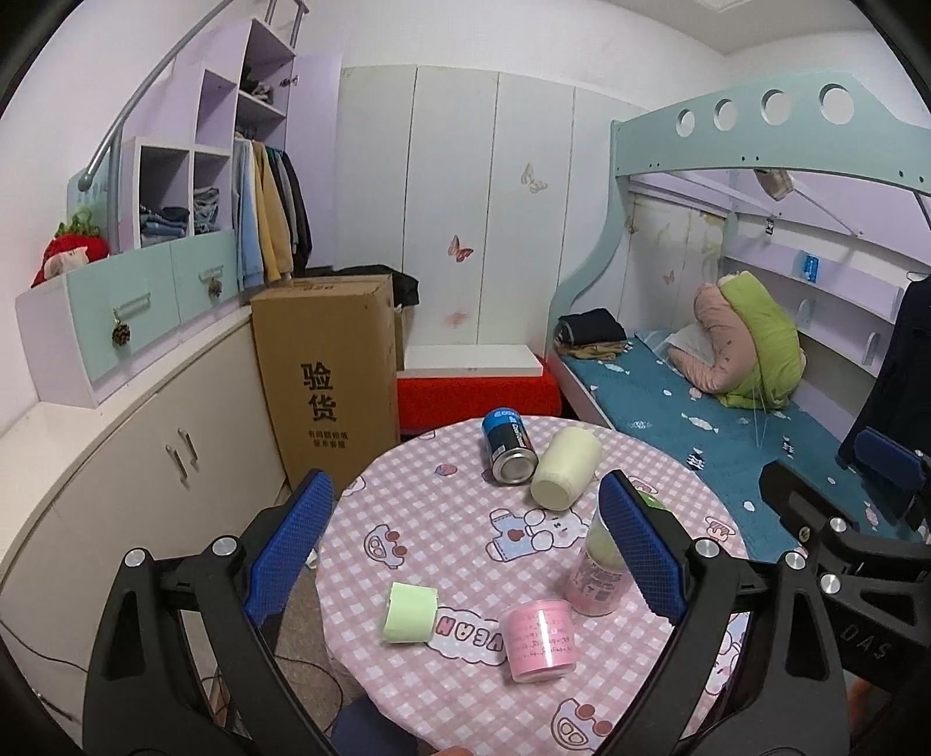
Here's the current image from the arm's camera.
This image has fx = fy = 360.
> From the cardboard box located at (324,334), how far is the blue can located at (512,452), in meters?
0.780 meters
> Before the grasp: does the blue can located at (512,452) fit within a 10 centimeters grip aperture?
yep
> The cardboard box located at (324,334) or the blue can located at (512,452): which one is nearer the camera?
the blue can
